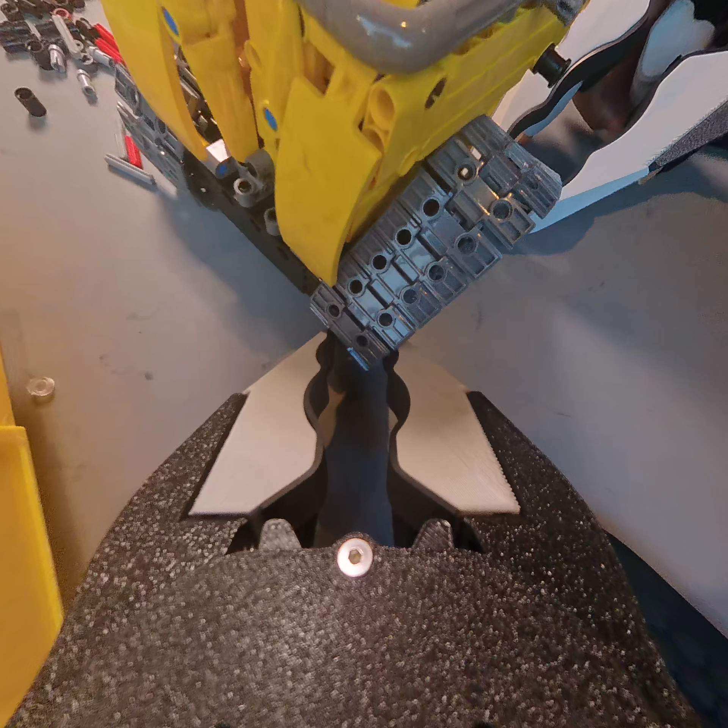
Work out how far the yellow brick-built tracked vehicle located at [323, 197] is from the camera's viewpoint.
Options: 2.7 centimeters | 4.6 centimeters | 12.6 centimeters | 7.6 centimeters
7.6 centimeters
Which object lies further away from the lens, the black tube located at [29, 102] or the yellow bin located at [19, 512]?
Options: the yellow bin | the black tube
the black tube
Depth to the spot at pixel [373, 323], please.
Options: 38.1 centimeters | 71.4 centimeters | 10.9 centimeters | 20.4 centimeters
10.9 centimeters
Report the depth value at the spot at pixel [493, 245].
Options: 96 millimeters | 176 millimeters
96 millimeters
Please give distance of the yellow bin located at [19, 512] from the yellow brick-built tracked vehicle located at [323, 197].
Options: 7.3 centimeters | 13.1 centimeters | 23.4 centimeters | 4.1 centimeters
13.1 centimeters
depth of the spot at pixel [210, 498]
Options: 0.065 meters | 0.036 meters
0.065 meters
